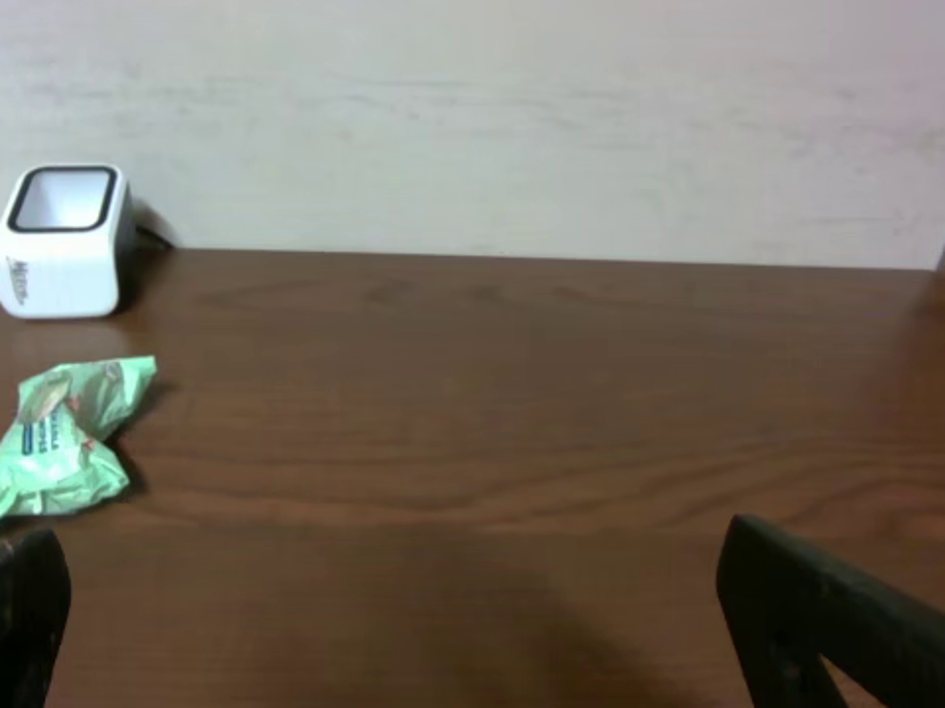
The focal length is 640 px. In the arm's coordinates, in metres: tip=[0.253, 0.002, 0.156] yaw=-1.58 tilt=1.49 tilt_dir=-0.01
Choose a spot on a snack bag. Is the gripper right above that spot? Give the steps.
Snack bag: at (54, 472)
Spot straight below the gripper: below the image
Gap right in the image ≈ -0.156 m
Gap up in the image ≈ 0.169 m
Image right, in the arm's axes = (cos(yaw), sin(yaw)) = (cos(-1.58), sin(-1.58)) = (-0.009, -1.000)
Image up, in the arm's axes = (-sin(yaw), cos(yaw)) = (1.000, -0.009)
Move = gap right × image right + gap up × image up = -0.156 × (-0.009, -1.000) + 0.169 × (1.000, -0.009) = (0.170, 0.154) m
New position = tip + move = (0.253, 0.002) + (0.170, 0.154) = (0.423, 0.156) m
Length of the move = √(0.170² + 0.154²) = 0.229 m
Lined up (within 0.02 m)? 0.229 ≥ 0.02, so no
